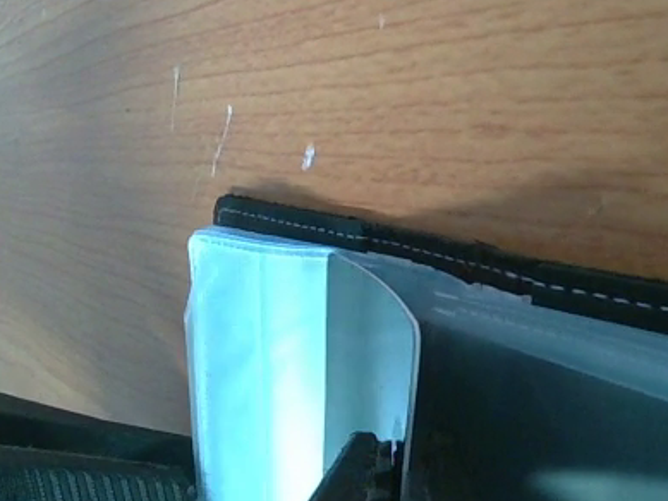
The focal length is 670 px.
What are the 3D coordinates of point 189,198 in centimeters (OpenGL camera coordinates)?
(-3.9, 1.5, -18.9)

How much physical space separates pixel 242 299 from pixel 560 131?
80mm

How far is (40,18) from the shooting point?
28.8 centimetres

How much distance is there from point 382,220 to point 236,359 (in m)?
0.049

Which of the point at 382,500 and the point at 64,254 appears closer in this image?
the point at 382,500

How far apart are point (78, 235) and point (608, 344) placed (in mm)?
231

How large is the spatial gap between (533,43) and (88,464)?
128mm

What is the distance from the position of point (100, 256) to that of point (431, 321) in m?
0.179

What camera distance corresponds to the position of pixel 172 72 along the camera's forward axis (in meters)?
0.192

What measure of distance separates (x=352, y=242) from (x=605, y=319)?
0.056 metres

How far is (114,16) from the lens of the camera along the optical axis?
223mm

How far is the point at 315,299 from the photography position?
136 millimetres

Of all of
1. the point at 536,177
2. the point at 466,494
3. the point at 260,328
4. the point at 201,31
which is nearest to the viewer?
the point at 466,494

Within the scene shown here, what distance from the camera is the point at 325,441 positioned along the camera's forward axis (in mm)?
138

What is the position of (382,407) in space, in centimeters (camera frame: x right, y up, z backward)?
(0.9, -2.8, -12.1)

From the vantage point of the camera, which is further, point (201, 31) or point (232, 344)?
point (201, 31)

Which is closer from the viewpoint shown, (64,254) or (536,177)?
(536,177)

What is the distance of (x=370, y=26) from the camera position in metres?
0.125

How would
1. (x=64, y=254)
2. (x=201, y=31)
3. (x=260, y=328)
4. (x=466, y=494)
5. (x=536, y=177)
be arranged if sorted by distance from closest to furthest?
(x=466, y=494) → (x=536, y=177) → (x=260, y=328) → (x=201, y=31) → (x=64, y=254)

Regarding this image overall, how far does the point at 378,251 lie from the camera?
0.126 metres

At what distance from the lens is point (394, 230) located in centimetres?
12.4

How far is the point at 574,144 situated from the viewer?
0.302ft

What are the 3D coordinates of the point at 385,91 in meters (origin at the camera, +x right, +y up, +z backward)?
(0.010, 0.029, -0.123)
